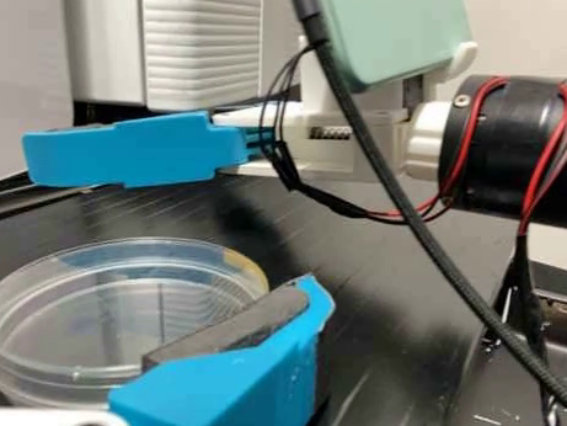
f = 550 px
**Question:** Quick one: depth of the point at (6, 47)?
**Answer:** roughly 351 millimetres

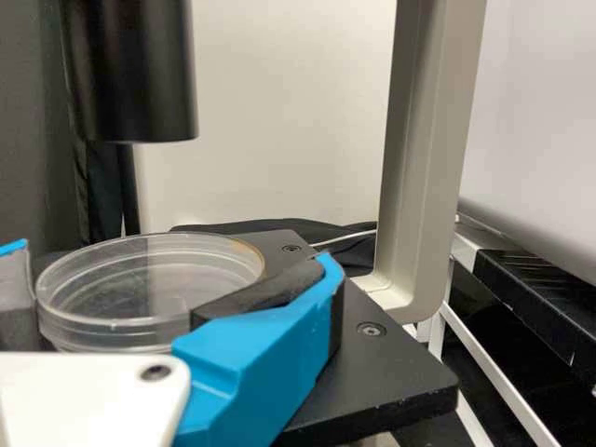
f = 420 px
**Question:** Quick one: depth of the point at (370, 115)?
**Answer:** roughly 951 millimetres

